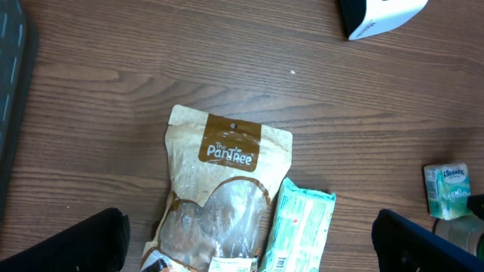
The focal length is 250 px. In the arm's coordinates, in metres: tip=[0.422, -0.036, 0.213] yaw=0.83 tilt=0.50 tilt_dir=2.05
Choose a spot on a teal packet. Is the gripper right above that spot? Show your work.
Teal packet: at (305, 208)
Going straight down, the gripper lands at: (212, 168)
Offset right in the image ~ 0.115 m
Offset up in the image ~ -0.052 m
Image right, in the arm's axes = (cos(yaw), sin(yaw)) = (cos(0.83), sin(0.83)) = (0.675, 0.738)
Image up, in the arm's axes = (-sin(yaw), cos(yaw)) = (-0.738, 0.675)
Move = offset right * image right + offset up * image up = 0.115 * (0.675, 0.738) + (-0.052) * (-0.738, 0.675) = (0.116, 0.050) m
Target = tip + move = (0.422, -0.036) + (0.116, 0.050) = (0.538, 0.014) m
Distance to move = sqrt(0.116**2 + 0.050**2) = 0.126 m
Lined up (within 0.02 m)? 0.126 >= 0.02, so no
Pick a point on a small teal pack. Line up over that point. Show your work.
Small teal pack: at (448, 183)
Going straight down, the gripper lands at: (212, 168)
Offset right in the image ~ 0.330 m
Offset up in the image ~ -0.026 m
Image right, in the arm's axes = (cos(yaw), sin(yaw)) = (cos(0.83), sin(0.83)) = (0.675, 0.738)
Image up, in the arm's axes = (-sin(yaw), cos(yaw)) = (-0.738, 0.675)
Move = offset right * image right + offset up * image up = 0.330 * (0.675, 0.738) + (-0.026) * (-0.738, 0.675) = (0.242, 0.226) m
Target = tip + move = (0.422, -0.036) + (0.242, 0.226) = (0.664, 0.190) m
Distance to move = sqrt(0.242**2 + 0.226**2) = 0.331 m
Lined up to begin with (within 0.02 m)? 0.331 >= 0.02, so no
